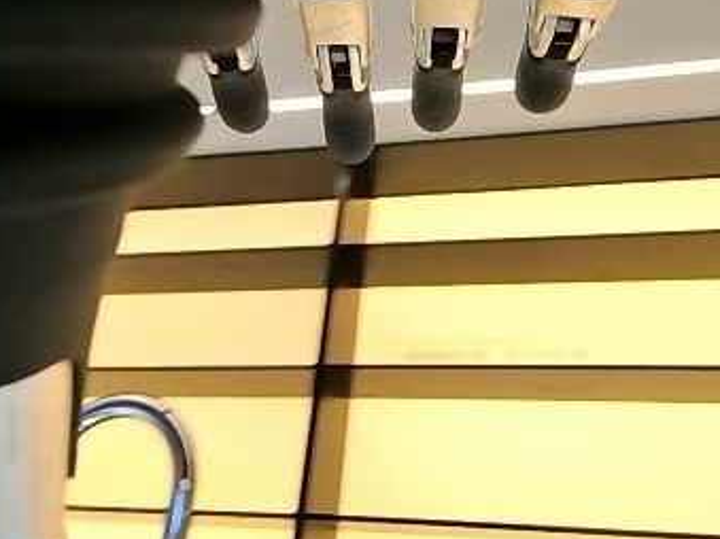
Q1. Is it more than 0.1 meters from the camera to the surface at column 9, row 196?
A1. no

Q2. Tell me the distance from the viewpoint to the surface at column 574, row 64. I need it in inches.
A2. 6.2 inches, roughly.

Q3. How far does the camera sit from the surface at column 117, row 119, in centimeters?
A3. Somewhere near 6.8 centimeters.

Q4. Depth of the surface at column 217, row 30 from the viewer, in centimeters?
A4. 7.1 centimeters or so.

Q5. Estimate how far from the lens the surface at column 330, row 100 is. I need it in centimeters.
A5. The camera is 17.2 centimeters from the surface at column 330, row 100.

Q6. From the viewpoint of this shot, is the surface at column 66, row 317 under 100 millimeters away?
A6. yes

